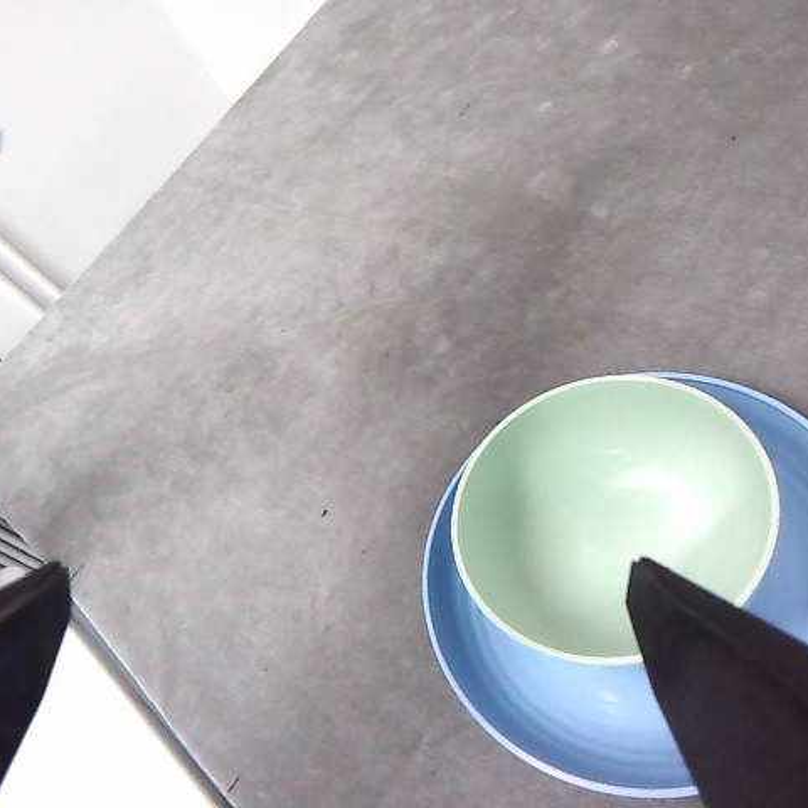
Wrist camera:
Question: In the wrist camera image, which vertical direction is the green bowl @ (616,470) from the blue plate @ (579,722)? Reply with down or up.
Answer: up

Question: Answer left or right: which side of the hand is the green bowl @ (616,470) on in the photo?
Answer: right

